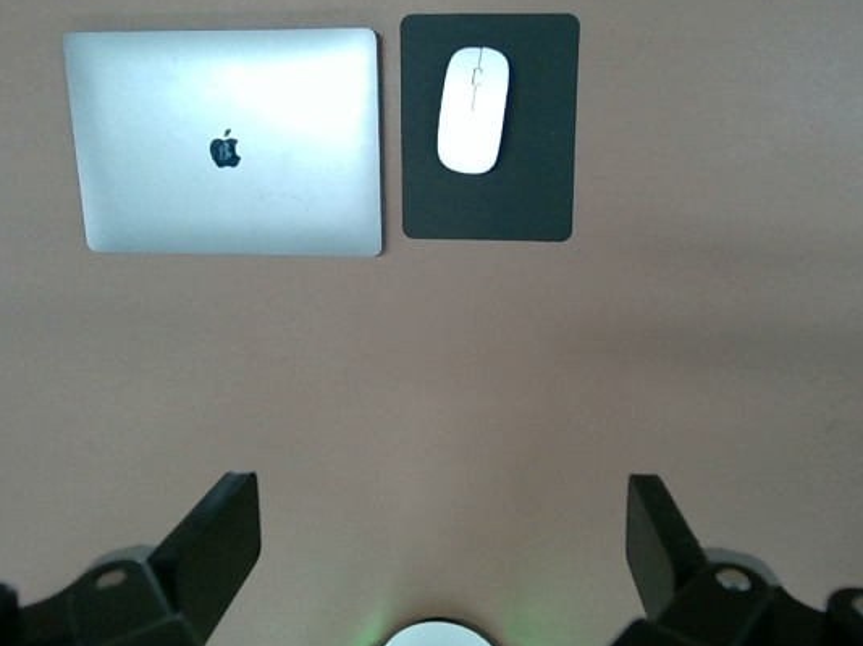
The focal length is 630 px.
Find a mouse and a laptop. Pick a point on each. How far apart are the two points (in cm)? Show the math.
Mouse: pixel (474, 94), depth ≈ 56.9 cm
Laptop: pixel (227, 142), depth ≈ 59.9 cm
Gap in the image plane ≈ 24.1 cm
Depth gap = 59.9 - 56.9 = 3.0 cm
Total distance = √(gap in the image plane² + depth gap²) = √(24.1² + 3.0²) = 24.3 cm
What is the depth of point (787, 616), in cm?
10.1
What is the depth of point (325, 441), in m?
0.660
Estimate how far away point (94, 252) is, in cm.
63.5
